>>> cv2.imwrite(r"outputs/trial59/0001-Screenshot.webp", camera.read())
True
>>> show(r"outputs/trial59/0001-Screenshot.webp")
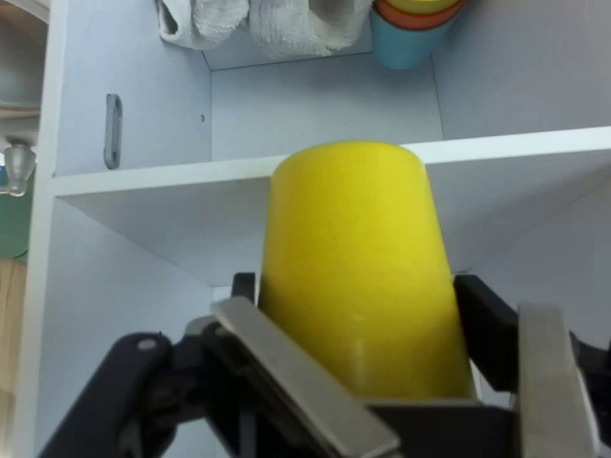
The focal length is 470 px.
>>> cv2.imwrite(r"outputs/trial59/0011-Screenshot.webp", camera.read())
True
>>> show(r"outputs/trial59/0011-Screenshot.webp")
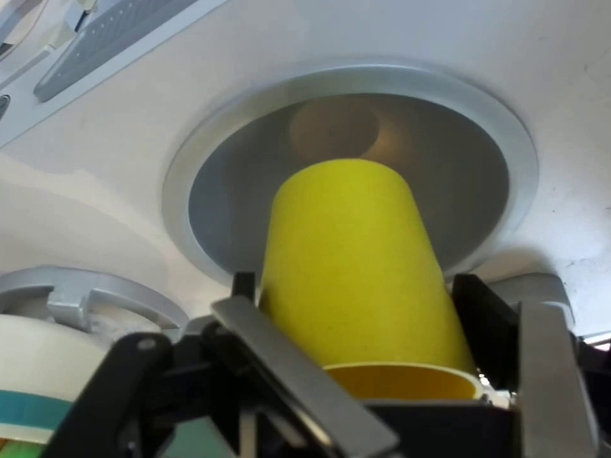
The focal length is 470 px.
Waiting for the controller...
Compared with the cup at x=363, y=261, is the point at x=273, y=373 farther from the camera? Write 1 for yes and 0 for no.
0
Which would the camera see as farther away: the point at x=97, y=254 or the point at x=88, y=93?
the point at x=97, y=254
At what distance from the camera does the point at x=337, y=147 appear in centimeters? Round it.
about 19 centimeters
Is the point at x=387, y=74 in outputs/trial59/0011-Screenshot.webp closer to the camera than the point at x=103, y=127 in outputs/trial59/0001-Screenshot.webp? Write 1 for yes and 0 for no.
1
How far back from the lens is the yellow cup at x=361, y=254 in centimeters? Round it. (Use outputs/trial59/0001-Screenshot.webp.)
about 14 centimeters
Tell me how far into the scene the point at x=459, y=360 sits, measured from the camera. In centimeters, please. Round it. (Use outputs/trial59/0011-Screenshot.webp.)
about 14 centimeters
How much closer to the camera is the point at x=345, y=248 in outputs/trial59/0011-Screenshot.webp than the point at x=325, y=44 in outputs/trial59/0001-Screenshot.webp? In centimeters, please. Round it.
26 centimeters
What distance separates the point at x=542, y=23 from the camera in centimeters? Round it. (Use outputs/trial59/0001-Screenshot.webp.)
about 27 centimeters
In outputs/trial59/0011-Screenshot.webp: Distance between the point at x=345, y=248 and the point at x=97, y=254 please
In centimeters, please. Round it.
about 15 centimeters
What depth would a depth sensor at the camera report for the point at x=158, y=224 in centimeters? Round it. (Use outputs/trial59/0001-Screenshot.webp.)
about 24 centimeters
